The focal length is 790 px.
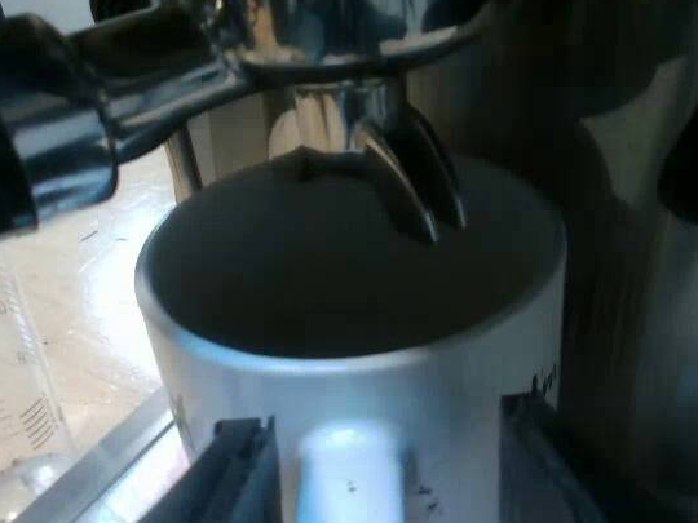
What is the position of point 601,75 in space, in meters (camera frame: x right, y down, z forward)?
(0.050, -0.037, 0.157)

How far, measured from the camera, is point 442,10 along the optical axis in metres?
0.110

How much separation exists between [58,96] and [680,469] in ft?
0.569

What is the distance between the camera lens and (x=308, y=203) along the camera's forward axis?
0.537 ft

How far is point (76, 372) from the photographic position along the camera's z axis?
37.0 centimetres

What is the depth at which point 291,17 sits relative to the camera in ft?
0.345

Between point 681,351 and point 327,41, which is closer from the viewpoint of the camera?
point 327,41

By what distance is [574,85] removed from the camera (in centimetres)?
16.1

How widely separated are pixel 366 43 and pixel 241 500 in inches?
2.51

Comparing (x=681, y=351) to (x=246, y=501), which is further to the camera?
(x=681, y=351)

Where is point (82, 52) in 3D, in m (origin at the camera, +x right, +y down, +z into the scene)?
(-0.034, -0.027, 0.105)

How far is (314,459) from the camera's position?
12.2 centimetres

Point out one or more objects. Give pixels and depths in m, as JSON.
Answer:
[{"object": "spouts", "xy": [406, 182], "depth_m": 0.135}, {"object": "handle", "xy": [348, 505], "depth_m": 0.112}]

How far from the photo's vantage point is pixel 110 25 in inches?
4.30

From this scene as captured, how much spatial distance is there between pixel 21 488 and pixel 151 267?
0.177m

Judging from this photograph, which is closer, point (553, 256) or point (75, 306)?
point (553, 256)

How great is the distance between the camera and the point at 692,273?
0.170 meters

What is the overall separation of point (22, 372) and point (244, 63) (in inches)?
7.58
